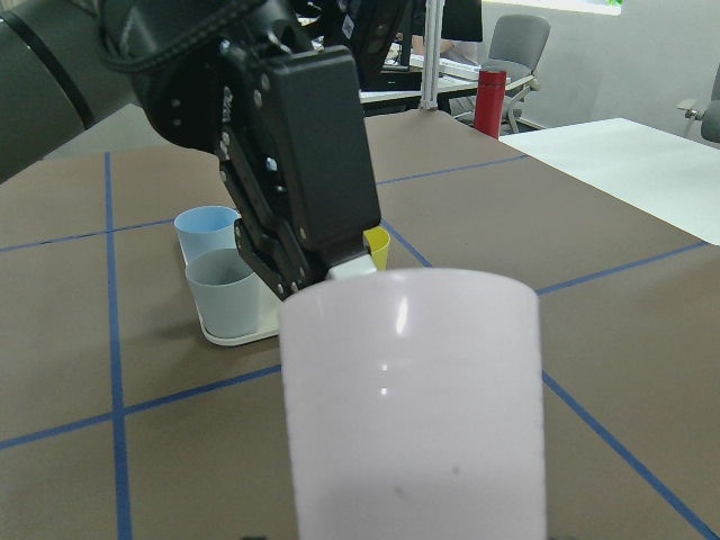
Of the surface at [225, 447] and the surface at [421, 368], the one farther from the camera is the surface at [225, 447].
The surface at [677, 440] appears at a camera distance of 455mm.
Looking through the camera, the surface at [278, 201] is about 217mm away.
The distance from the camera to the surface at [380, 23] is 258mm.
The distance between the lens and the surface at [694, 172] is 1251mm.
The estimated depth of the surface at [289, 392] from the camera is 155mm.
